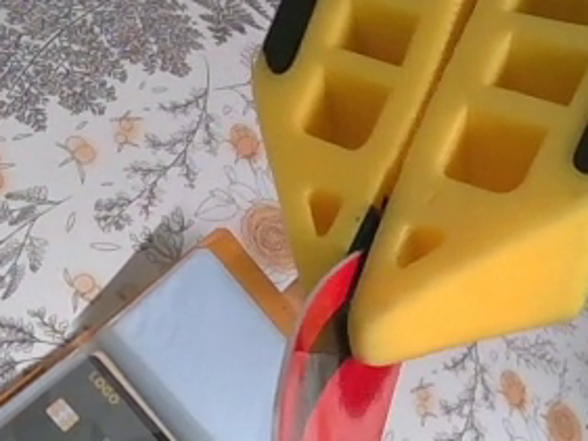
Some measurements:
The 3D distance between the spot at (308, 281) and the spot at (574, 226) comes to 34 millimetres.
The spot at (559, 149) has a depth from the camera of 100 millimetres.
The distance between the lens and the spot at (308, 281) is 108 millimetres.
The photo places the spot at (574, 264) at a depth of 106 millimetres.
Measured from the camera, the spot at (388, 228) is 106 millimetres away.
